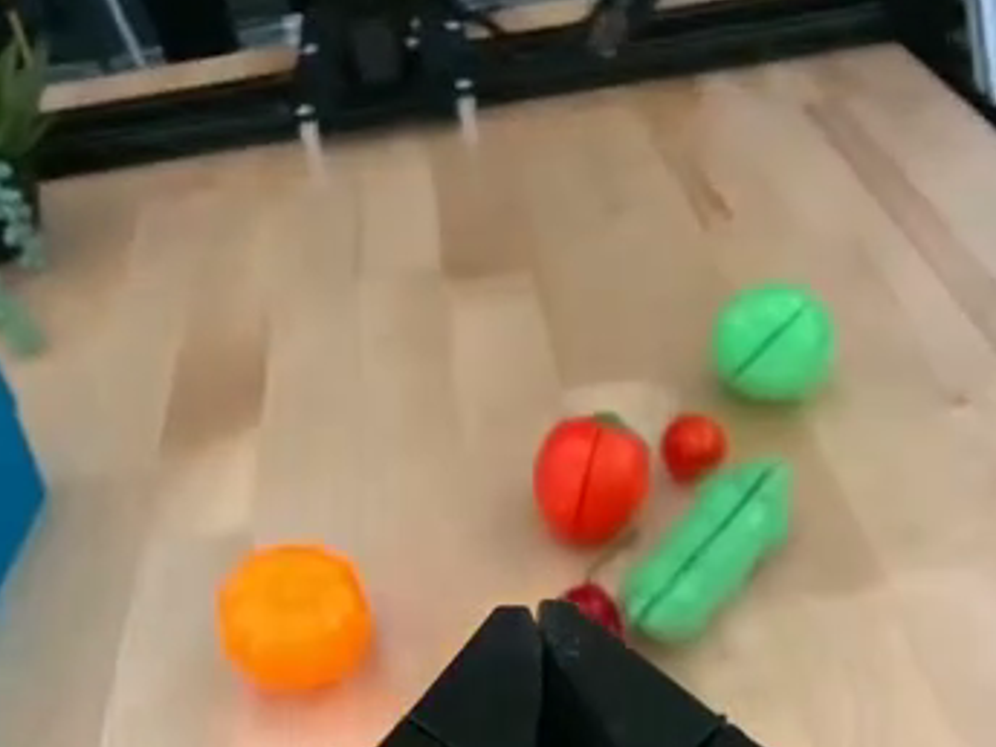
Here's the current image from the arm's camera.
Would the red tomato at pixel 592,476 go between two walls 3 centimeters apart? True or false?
false
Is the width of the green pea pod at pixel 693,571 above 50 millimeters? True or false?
false
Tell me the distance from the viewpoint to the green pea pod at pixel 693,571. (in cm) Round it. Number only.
31
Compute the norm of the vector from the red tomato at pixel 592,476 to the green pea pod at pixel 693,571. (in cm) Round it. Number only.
5
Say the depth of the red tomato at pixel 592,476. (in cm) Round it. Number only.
34
